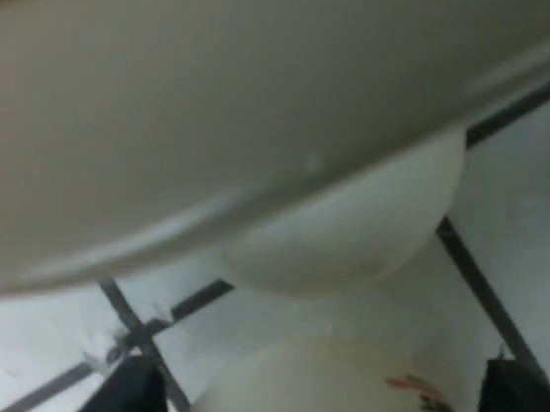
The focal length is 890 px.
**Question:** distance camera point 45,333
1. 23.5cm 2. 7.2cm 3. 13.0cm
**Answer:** 3

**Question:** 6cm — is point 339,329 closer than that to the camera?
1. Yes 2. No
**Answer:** 2

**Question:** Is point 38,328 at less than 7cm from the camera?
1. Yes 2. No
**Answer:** 2

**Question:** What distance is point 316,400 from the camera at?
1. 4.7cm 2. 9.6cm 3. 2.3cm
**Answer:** 2

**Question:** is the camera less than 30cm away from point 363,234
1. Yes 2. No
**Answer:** 1

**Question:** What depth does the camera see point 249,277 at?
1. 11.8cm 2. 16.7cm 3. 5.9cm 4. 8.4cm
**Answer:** 1

